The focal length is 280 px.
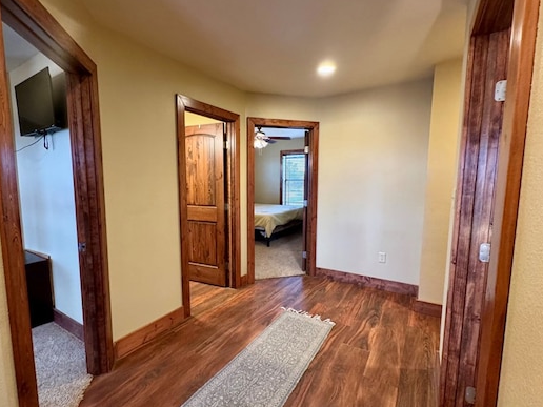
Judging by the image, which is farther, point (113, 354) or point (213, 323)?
point (213, 323)

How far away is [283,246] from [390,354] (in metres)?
3.29

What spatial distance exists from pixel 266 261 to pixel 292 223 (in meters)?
1.78

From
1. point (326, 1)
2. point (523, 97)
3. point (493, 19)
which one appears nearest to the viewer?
point (523, 97)

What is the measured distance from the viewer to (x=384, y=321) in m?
2.70

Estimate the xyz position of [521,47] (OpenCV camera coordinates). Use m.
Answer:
(0.53, -0.33, 0.64)

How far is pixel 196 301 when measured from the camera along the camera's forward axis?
302 cm

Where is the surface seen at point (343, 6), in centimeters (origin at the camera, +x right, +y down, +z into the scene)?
(42, -117, 172)

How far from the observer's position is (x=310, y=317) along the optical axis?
273 cm

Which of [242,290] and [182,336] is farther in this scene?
[242,290]

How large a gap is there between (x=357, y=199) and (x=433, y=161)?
0.97 m

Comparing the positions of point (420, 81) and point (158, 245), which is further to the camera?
point (420, 81)

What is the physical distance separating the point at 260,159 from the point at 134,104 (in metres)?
6.08

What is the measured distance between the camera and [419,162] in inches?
124

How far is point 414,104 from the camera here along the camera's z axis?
3.13m

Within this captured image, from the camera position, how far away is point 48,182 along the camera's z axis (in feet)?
7.26

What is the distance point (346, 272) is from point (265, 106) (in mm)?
2316

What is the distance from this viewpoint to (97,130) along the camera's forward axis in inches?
68.5

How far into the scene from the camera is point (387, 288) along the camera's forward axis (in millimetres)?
3388

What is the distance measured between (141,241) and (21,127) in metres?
1.38

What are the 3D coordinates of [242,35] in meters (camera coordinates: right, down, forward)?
(-0.21, -1.20, 2.02)

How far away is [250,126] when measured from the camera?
11.2 feet

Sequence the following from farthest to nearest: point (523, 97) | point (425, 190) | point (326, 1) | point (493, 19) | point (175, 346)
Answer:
point (425, 190), point (175, 346), point (326, 1), point (493, 19), point (523, 97)
